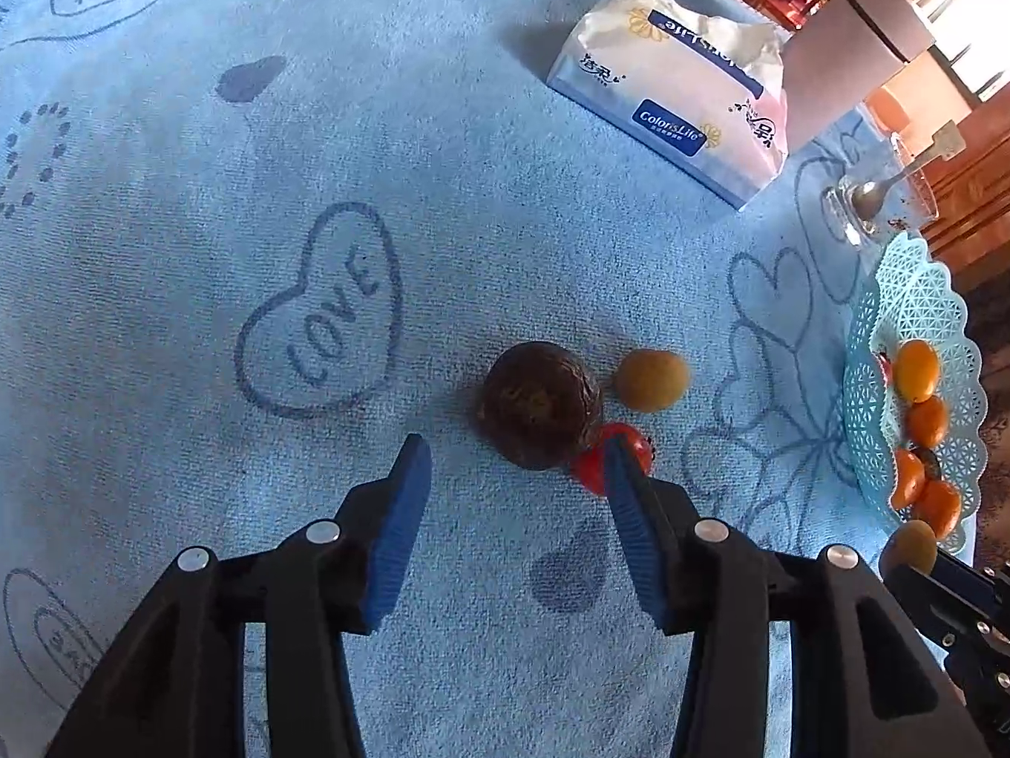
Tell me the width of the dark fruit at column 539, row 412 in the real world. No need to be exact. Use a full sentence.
The real width of the dark fruit at column 539, row 412 is roughly 0.04 m.
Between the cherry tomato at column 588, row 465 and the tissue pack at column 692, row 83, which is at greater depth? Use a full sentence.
Given the cherry tomato at column 588, row 465 and the tissue pack at column 692, row 83, the farther one from the lens is the tissue pack.
